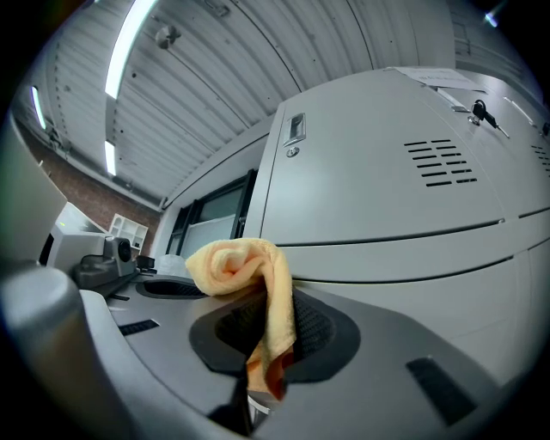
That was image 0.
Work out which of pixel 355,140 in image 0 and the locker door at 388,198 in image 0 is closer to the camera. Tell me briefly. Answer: Going with the locker door at 388,198 in image 0.
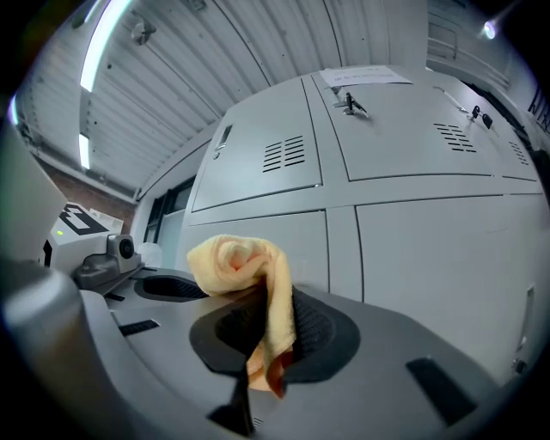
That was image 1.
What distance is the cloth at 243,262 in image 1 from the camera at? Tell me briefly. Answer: About 0.092 m from the camera.
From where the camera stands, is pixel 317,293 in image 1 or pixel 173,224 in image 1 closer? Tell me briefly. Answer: Pixel 317,293 in image 1, it seems.
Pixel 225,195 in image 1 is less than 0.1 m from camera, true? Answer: Nope.
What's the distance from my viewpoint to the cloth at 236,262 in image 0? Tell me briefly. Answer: Approximately 0.095 m.
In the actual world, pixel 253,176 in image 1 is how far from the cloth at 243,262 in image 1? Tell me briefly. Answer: Estimated: 0.148 m.
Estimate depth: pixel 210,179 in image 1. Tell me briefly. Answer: About 0.258 m.
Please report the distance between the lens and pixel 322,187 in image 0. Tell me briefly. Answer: It's about 0.134 m away.
